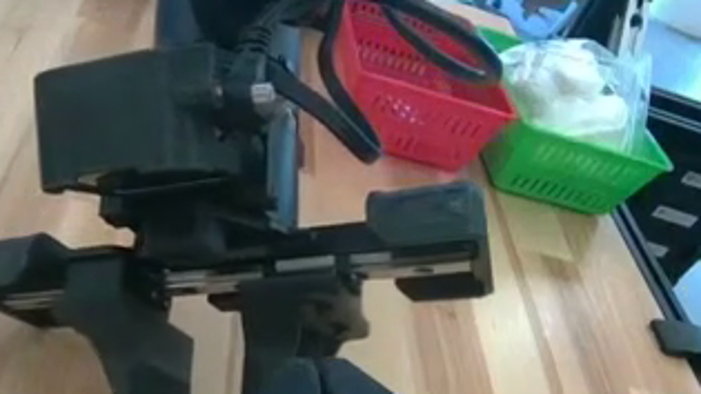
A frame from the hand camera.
Q1. In the actual world, pixel 7,214 is how far from pixel 499,312, in centimeters?
A1. 26.5 cm

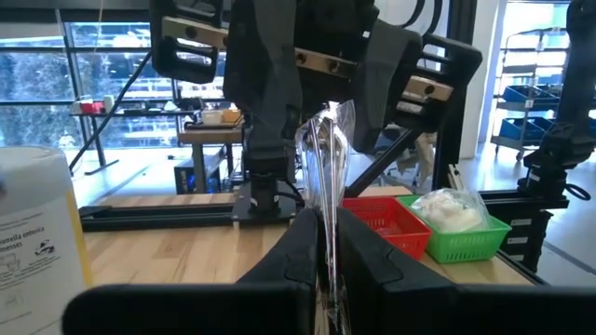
Q2. In the actual world, pixel 507,62 is how far from pixel 368,47, in centimeters?
A2. 490.9 cm

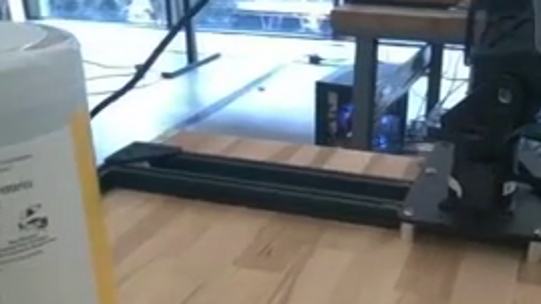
Q3. In the actual world, pixel 280,125 is how far from pixel 127,1, in centimeters?
A3. 236.2 cm

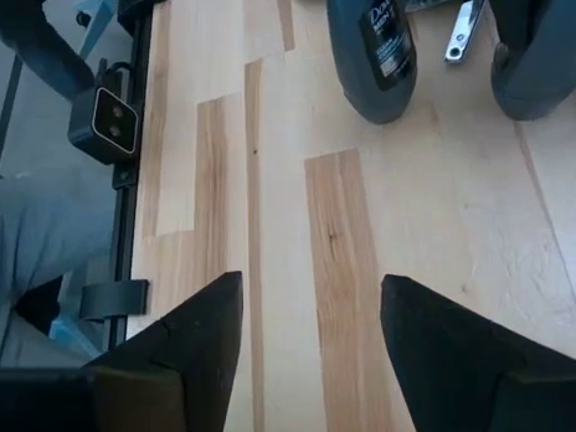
Q4. In the actual world, pixel 361,175 is how far from pixel 29,163, in centimeters?
A4. 186.6 cm

